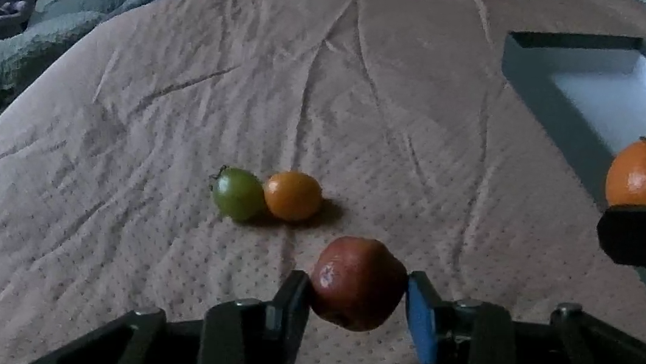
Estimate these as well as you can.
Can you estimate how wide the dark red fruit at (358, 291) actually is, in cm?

3.1 cm.

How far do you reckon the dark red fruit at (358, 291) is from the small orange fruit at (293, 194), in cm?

13.0 cm.

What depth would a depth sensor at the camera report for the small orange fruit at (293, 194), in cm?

26.4 cm.

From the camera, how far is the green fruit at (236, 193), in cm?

26.5 cm.

